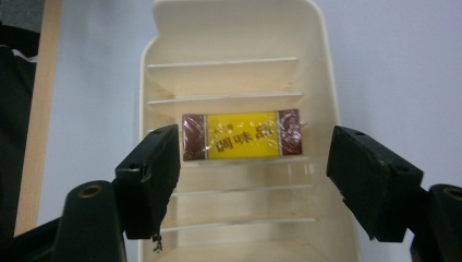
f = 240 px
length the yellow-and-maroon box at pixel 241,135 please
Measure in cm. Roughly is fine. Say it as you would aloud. six centimetres
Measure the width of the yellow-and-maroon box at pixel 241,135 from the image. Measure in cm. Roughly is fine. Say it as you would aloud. two centimetres
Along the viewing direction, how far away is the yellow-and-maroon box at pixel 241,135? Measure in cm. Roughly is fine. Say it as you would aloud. eleven centimetres
